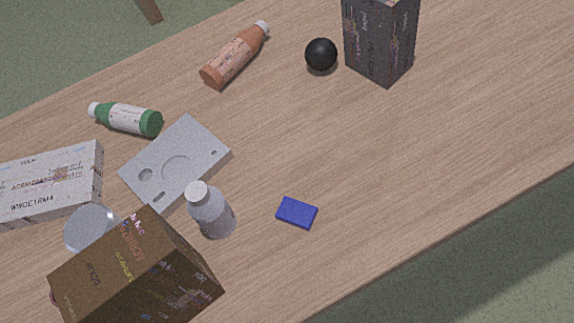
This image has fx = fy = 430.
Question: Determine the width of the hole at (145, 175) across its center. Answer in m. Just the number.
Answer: 0.024

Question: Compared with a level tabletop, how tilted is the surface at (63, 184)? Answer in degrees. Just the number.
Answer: 0

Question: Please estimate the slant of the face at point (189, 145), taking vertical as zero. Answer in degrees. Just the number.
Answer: 90

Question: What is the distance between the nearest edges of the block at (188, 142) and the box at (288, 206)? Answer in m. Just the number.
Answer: 0.115

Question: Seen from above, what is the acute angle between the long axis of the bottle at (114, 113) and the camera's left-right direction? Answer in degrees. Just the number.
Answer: 20

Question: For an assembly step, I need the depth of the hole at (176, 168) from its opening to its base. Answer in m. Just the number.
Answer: 0.006

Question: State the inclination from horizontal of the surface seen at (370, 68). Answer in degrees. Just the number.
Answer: 90

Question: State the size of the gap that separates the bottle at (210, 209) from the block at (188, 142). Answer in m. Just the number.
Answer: 0.045

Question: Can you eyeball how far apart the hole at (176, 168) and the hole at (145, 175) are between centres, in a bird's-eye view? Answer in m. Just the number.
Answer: 0.050

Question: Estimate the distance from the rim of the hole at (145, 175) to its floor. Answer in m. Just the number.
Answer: 0.014

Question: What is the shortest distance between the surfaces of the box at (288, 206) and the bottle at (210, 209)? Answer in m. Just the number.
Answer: 0.058

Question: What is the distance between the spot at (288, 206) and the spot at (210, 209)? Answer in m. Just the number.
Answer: 0.117

